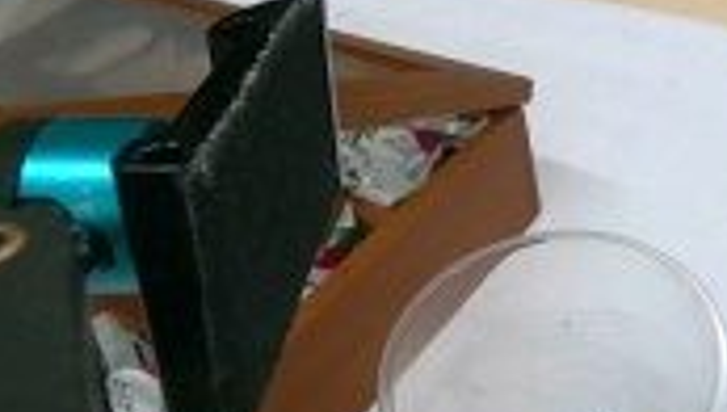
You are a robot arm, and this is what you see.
- Who is nearer to the camera, point (531, 287) or point (115, 250)?
- point (115, 250)
- Say the depth of point (481, 397).
- 21.9 cm
- Estimate how far from the lens point (39, 241) is.
- 7.6 cm
- What's the range from the camera to point (451, 73)?
- 31.1 cm
- Depth to point (661, 73), please.
- 39.7 cm
